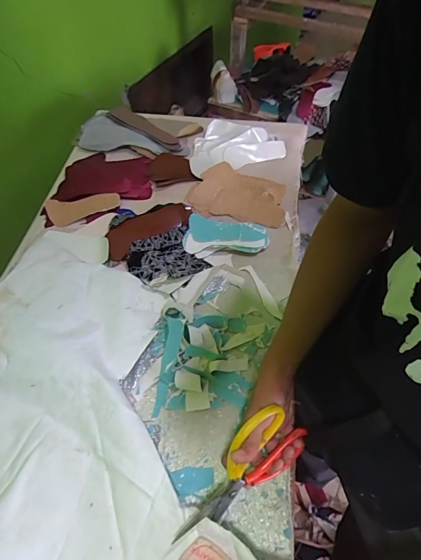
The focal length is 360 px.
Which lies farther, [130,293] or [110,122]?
[110,122]

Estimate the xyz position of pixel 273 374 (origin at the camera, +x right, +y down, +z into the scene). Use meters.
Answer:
(0.079, 0.119, 0.450)

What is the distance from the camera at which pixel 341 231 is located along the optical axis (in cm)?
44.8

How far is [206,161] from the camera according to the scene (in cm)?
92.8

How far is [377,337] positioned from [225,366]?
12.25 inches

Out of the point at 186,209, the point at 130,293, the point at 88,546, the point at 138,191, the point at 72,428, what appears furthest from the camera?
the point at 138,191

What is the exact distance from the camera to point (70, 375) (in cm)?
58.5

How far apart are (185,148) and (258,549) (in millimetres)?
863

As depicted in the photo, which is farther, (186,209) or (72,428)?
(186,209)

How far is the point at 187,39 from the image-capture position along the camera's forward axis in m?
1.626

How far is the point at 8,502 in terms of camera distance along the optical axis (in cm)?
49.6

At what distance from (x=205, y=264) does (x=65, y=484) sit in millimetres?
444

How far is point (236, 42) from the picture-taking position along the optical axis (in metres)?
1.253

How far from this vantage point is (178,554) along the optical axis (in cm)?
45.3

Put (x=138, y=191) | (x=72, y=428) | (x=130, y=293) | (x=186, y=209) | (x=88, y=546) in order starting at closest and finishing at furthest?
(x=88, y=546), (x=72, y=428), (x=130, y=293), (x=186, y=209), (x=138, y=191)

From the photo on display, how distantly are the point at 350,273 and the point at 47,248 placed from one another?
58.6 cm

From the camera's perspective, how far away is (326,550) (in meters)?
1.067

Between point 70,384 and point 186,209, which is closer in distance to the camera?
point 70,384

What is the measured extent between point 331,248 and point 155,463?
38.4cm

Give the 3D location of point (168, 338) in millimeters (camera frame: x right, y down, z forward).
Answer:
(-73, 102, 627)

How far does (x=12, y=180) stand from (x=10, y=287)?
96.7 cm

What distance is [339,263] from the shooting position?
45.8 centimetres

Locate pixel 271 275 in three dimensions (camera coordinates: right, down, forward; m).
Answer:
(0.126, -0.010, 0.738)
